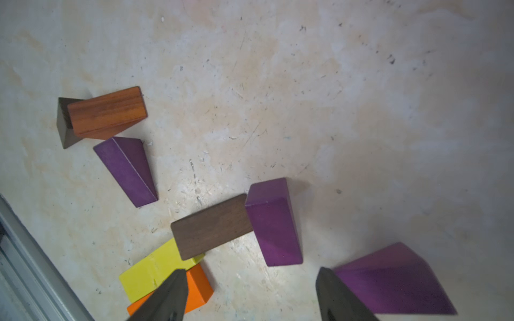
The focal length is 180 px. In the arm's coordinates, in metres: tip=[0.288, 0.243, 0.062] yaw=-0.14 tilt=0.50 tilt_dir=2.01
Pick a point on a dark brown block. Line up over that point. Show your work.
Dark brown block: pixel (211, 226)
Where the gripper would land: (268, 245)
Gap right in the picture: about -0.047 m
Gap up in the picture: about 0.006 m
Picture right, in the arm's axes = (cos(yaw), sin(yaw)) = (cos(-0.14), sin(-0.14)) = (0.990, -0.140)
Picture up, in the arm's axes = (-sin(yaw), cos(yaw)) = (0.140, 0.990)
Move = gap right * picture right + gap up * picture up = -0.047 * (0.990, -0.140) + 0.006 * (0.140, 0.990) = (-0.046, 0.013) m
Target = tip + move = (0.288, 0.243) + (-0.046, 0.013) = (0.242, 0.256) m
Distance to move = sqrt((-0.046)^2 + 0.013^2) = 0.048 m
Lined up before moving (within 0.02 m)? 0.048 >= 0.02, so no
